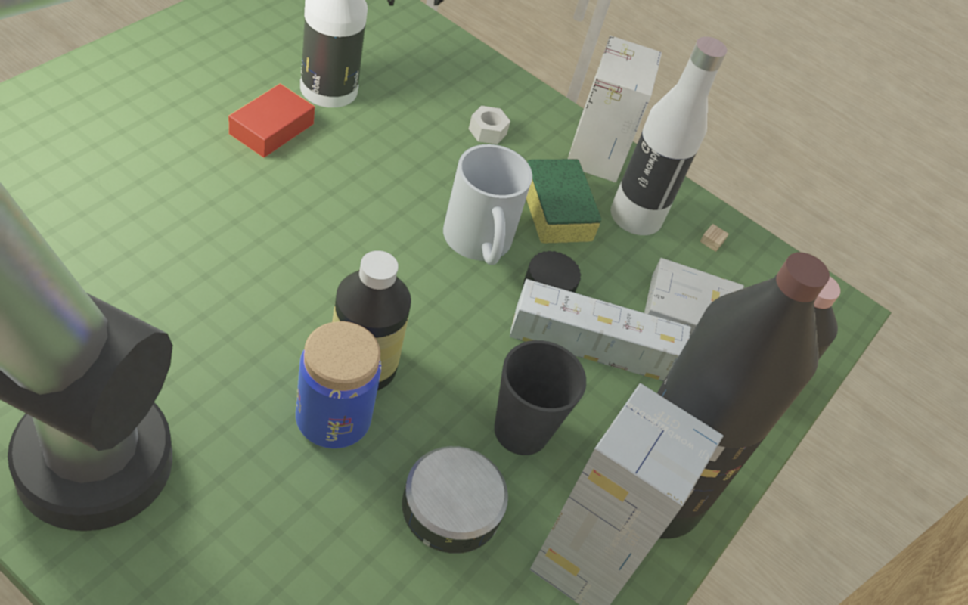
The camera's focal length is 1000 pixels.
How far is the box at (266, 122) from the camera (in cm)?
112.0
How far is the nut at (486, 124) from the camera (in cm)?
113.5
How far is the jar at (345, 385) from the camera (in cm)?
79.7
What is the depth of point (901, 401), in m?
2.10
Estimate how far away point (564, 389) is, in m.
0.88
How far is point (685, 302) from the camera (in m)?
1.01
